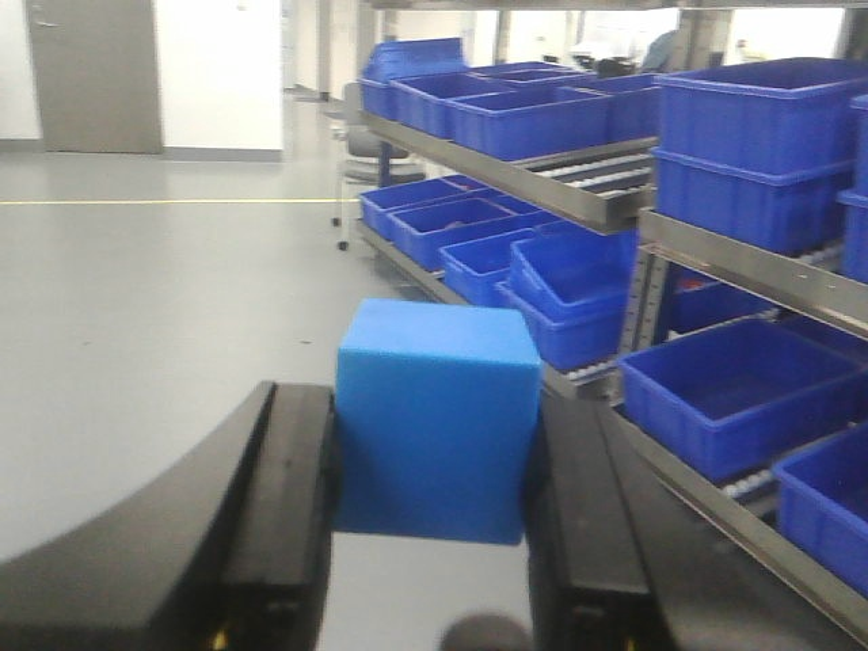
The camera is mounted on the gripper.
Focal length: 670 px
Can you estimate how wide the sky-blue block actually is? 31 mm
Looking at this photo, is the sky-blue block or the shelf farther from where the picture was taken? the shelf
